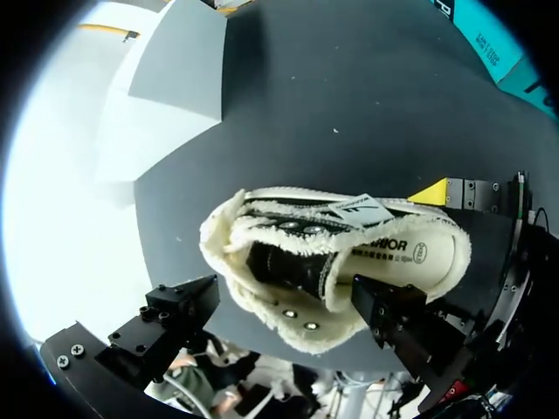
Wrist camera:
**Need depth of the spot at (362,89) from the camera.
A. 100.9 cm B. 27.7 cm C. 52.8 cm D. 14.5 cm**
D.

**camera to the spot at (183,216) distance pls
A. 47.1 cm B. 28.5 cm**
B.

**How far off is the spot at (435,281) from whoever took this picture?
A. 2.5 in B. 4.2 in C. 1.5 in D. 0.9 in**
B.

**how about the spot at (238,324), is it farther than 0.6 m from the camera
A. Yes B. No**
B.

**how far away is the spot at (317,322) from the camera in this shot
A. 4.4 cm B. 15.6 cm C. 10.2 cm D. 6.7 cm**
C.

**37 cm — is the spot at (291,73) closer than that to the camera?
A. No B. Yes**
B.

